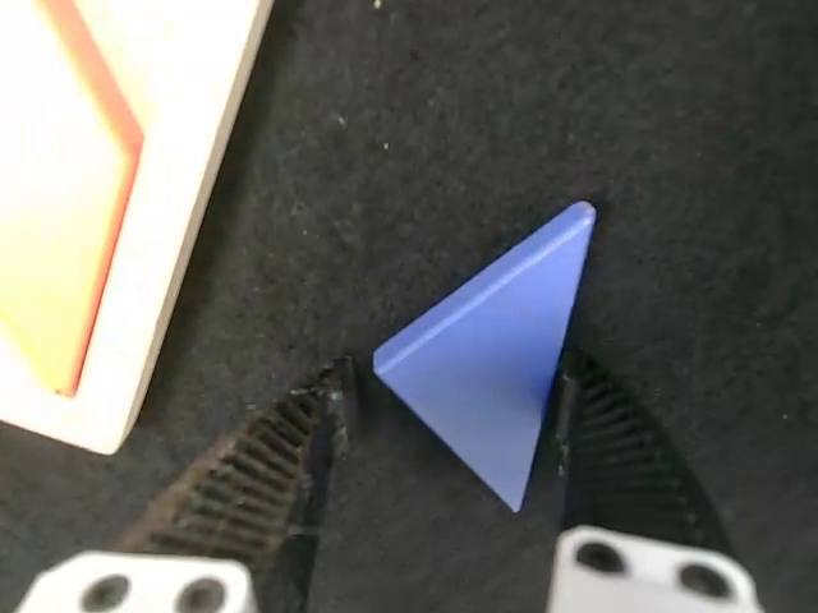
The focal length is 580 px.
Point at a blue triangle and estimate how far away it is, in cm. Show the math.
Pixel: (473, 364)
Edge pixels: (416, 321), (557, 358)
Span in the image = √((557 - 416)² + (358 - 321)²) = 146 px
True span ≈ 2.9 cm
Distance from the camera = focal length · true span / span in the image = 580 · 2.9 / 146 = 11.5 cm
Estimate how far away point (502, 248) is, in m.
0.11
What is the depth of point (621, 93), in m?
0.10
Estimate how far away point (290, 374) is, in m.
0.12
